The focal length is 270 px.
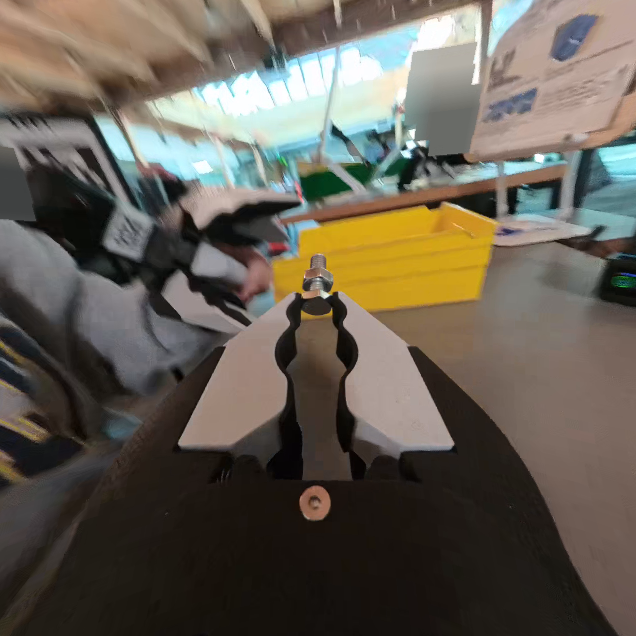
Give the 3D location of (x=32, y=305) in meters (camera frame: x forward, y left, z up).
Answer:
(0.294, 0.314, 0.014)

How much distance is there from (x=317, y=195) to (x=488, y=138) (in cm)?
67.9

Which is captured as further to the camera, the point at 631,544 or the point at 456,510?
the point at 631,544

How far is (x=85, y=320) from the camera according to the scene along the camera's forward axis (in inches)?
12.89

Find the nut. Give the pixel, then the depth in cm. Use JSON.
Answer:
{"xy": [317, 275], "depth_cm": 14.7}

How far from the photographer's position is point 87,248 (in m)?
0.197

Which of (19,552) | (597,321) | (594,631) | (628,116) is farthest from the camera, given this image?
(628,116)

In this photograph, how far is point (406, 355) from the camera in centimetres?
9.1

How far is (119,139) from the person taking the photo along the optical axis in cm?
493.4

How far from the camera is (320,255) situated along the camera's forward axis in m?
0.161

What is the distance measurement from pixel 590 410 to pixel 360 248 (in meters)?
0.258

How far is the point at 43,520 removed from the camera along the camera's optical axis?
0.202m

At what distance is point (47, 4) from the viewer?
10.171ft

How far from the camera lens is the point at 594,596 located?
0.398 ft

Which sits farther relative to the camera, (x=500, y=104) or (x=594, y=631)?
(x=500, y=104)

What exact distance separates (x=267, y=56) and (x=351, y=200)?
18.732ft

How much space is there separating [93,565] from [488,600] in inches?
2.51

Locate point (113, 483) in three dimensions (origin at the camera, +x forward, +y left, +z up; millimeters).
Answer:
(57, 44, -35)
